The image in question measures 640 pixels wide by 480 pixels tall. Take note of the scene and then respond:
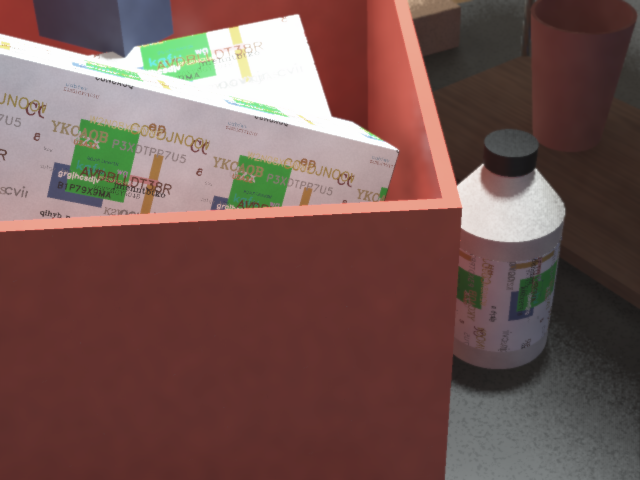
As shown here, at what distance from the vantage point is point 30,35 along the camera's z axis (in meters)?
0.728

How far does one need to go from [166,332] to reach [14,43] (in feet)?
0.509

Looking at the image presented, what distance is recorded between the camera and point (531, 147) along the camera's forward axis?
529 mm

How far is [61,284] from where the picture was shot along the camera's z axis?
1.217 ft

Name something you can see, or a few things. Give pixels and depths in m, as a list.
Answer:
- cup (576, 68): 0.715 m

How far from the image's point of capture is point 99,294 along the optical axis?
0.375 m

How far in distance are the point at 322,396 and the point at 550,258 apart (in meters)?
0.200

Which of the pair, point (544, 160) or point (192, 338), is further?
point (544, 160)

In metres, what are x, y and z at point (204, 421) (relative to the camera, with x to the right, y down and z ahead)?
(-0.051, 0.080, 0.421)

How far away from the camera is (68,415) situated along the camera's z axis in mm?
415

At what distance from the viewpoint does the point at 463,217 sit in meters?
0.546

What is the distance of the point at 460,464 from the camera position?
21.09 inches

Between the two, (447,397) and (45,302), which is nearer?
(45,302)

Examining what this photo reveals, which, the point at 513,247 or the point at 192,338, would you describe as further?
the point at 513,247

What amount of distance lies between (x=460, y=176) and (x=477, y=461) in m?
0.274

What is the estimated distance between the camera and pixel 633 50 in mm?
930

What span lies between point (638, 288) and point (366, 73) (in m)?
0.271

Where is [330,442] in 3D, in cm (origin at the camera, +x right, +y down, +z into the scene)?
(0.5, 9.2, 43.2)
